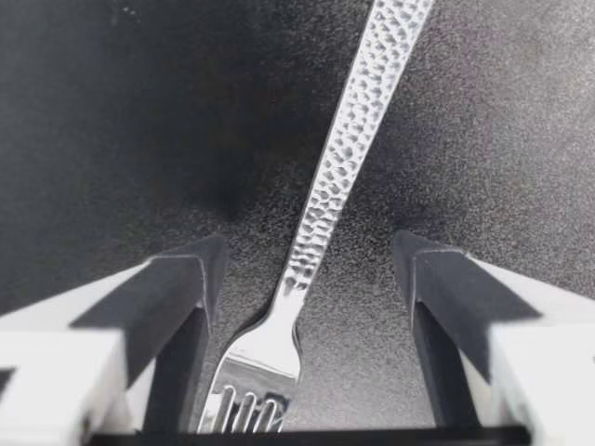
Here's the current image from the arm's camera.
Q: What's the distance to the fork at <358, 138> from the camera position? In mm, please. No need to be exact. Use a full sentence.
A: Relative to the camera, the fork at <358, 138> sits at a depth of 166 mm.
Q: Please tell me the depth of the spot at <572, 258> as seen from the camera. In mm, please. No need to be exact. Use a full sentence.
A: In camera coordinates, the spot at <572, 258> has a depth of 174 mm.
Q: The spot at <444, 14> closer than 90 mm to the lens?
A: no
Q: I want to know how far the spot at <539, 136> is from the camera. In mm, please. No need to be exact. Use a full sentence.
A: The spot at <539, 136> lies at roughly 164 mm from the camera.
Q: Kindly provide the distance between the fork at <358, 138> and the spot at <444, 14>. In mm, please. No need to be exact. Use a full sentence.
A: distance from the fork at <358, 138> to the spot at <444, 14> is roughly 40 mm
